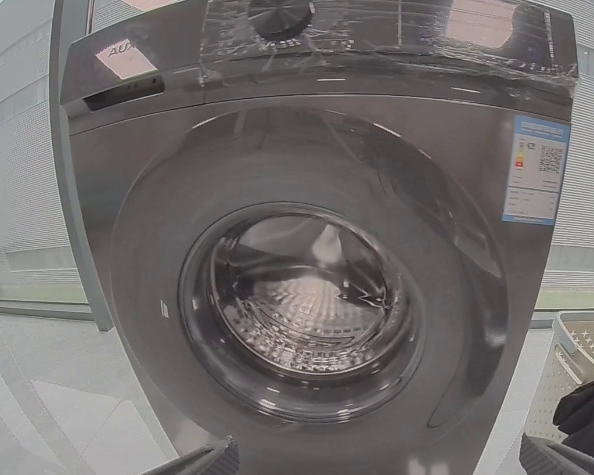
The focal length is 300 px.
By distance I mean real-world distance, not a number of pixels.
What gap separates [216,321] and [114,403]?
74.3 cm

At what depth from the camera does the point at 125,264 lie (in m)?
0.350

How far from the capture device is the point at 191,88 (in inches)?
11.92

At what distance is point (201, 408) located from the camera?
0.404 metres

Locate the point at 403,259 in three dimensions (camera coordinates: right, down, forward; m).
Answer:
(0.108, 0.021, 0.297)

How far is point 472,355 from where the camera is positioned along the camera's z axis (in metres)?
0.316

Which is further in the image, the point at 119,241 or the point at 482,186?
the point at 119,241

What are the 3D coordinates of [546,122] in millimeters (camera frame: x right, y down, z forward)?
(236, -128, 231)

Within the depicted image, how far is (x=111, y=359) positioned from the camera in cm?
107.9

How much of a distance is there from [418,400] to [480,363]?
0.099 m

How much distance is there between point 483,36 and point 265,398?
51.3cm

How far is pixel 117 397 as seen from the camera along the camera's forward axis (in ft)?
2.864

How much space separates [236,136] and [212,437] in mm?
473

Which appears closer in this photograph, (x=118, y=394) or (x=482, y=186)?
(x=482, y=186)

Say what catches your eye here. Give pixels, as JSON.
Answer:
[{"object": "washing machine", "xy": [316, 230]}]

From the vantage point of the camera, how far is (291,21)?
257 mm

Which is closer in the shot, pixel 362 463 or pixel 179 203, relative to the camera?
pixel 179 203

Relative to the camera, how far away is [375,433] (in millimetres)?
377
